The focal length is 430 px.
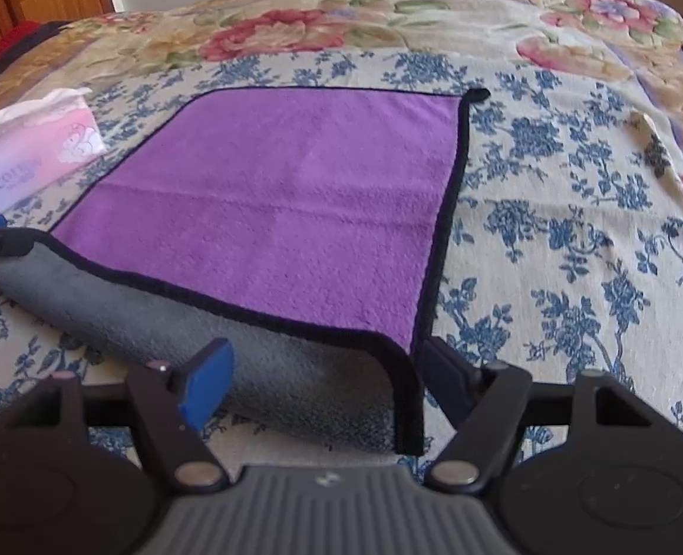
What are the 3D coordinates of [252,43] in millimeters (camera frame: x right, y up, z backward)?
(-139, 365, -606)

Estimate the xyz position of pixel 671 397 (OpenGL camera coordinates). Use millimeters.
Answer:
(159, -62, -161)

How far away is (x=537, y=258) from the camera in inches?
9.11

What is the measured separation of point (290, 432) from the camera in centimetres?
16.7

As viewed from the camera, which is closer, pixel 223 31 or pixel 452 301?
pixel 452 301

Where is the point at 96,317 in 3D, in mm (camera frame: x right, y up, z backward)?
(-129, -23, -205)

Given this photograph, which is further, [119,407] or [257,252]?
[257,252]

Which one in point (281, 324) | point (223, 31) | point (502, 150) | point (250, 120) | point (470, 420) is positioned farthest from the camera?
point (223, 31)

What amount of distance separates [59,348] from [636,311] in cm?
32.4

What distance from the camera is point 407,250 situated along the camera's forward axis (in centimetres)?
23.8

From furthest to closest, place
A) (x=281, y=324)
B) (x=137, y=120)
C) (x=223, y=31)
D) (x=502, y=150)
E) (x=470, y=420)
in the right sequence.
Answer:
(x=223, y=31) → (x=137, y=120) → (x=502, y=150) → (x=281, y=324) → (x=470, y=420)

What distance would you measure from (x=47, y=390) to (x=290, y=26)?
71.8cm

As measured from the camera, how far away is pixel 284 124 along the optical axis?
1.163 feet

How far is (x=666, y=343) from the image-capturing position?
0.180 m

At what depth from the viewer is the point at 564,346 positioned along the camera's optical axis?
0.625 feet

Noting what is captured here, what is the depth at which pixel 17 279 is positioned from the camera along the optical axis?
0.726 feet

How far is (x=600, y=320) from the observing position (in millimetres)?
197

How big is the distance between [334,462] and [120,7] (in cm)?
215.9

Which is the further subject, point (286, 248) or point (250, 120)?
point (250, 120)

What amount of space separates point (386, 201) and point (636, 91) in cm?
39.4

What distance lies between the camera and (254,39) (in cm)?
62.2

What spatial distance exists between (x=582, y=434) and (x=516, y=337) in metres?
0.141

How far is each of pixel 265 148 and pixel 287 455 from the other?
0.238 metres
